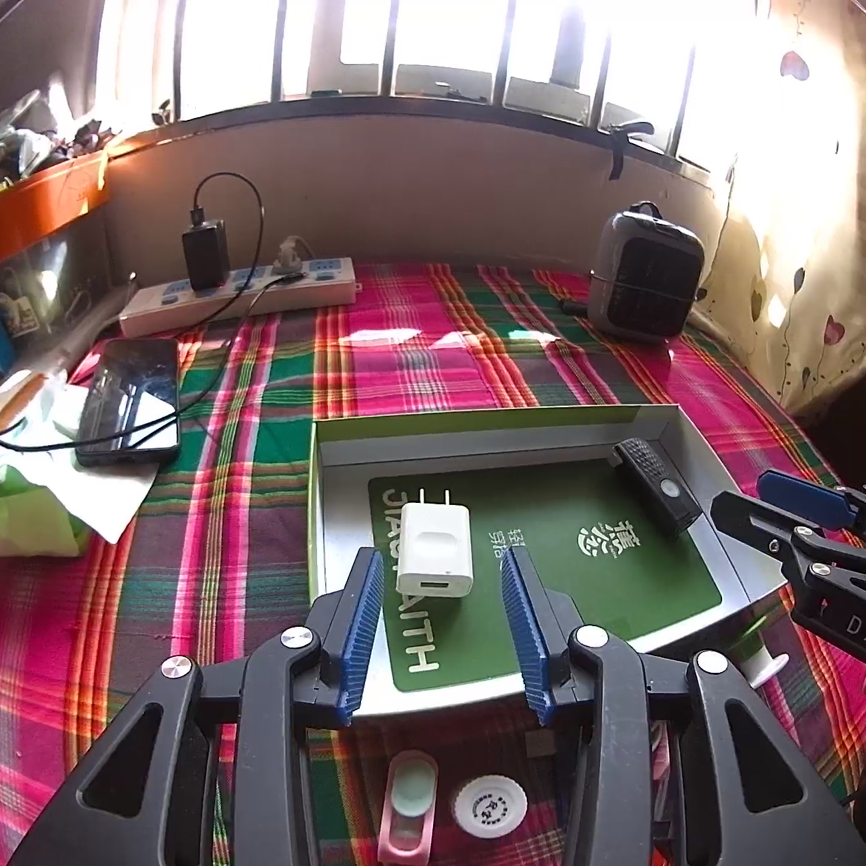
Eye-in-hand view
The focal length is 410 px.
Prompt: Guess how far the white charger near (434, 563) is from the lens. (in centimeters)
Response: 17.2 centimeters

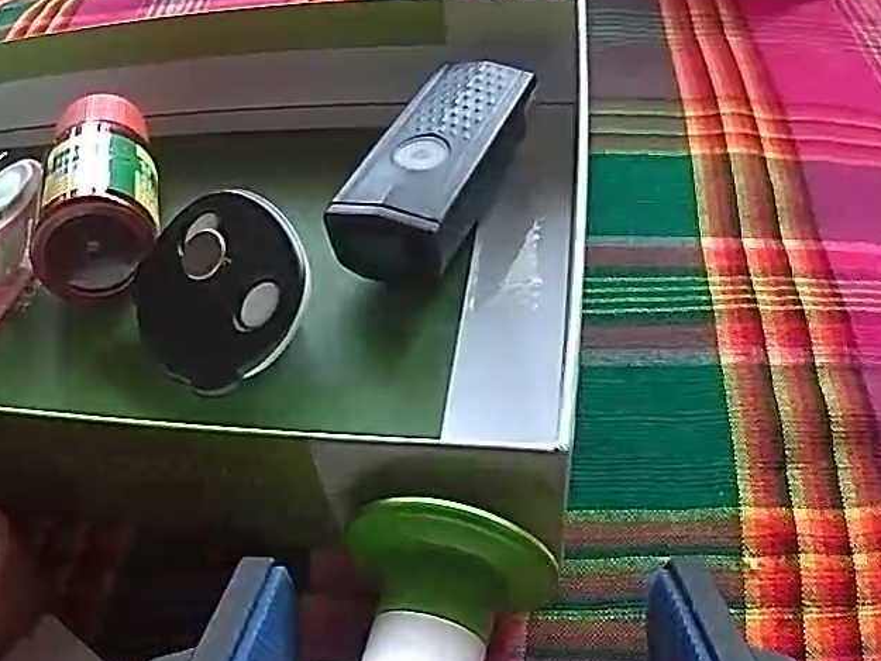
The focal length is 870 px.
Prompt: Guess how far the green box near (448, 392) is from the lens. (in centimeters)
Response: 17.3 centimeters

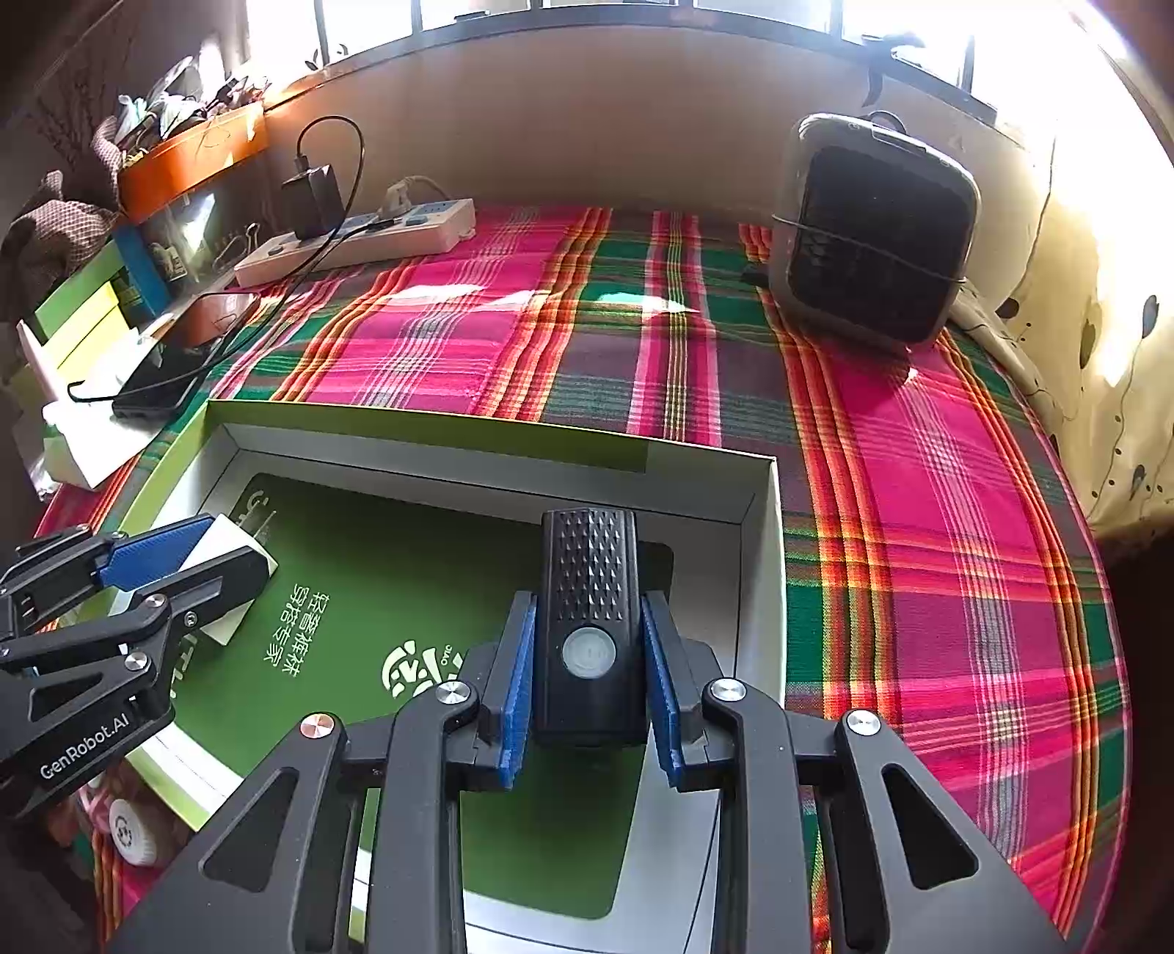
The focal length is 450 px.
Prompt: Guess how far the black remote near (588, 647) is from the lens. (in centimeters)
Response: 10.4 centimeters

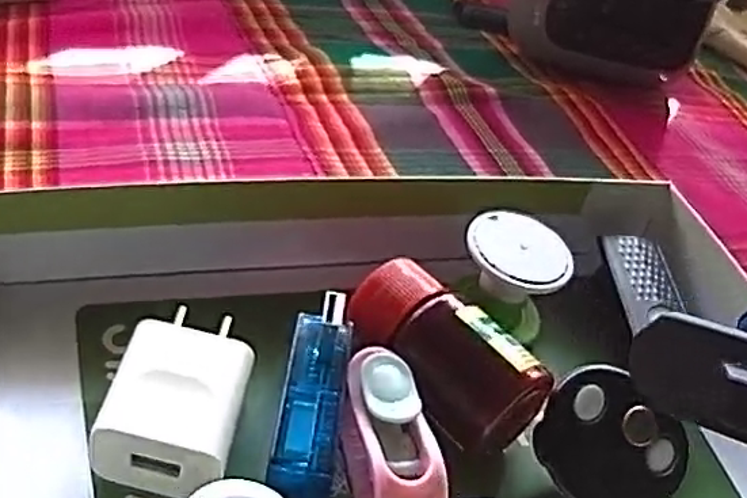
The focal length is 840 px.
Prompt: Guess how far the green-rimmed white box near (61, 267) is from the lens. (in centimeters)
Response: 24.4 centimeters

